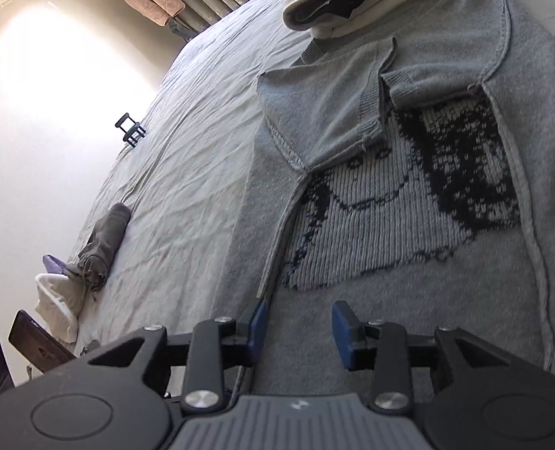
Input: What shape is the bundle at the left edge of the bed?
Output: Rolled, roughly cylindrical
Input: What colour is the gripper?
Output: The gripper is black.
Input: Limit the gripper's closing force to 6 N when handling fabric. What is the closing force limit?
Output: 6 N
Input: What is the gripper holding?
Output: The gripper doesn't appear to be holding anything.
Input: Need depth of the small black clip at column 129, row 131 from the camera. Tell me briefly.
Output: 103.7 centimeters or so.
Input: the depth at the spot at column 330, row 315? Tell me briefly.
Output: Roughly 18.0 centimeters.
Input: Check whether the dark rolled cloth at column 103, row 239 lies at a greater depth than the spot at column 149, row 75.
Output: No
